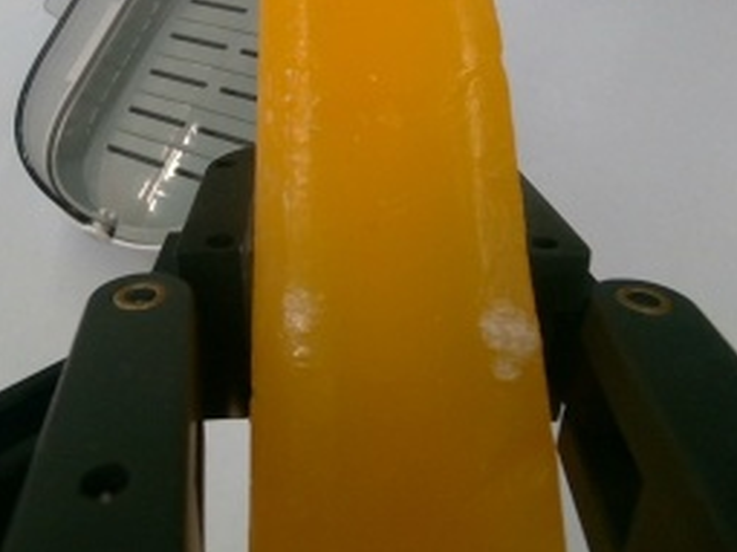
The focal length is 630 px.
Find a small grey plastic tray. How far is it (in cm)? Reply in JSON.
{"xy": [137, 96], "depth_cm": 22.6}
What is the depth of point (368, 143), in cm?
8.1
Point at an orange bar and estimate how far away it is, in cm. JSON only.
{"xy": [406, 466], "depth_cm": 6.9}
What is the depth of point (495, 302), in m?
0.075
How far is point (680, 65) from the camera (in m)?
0.257
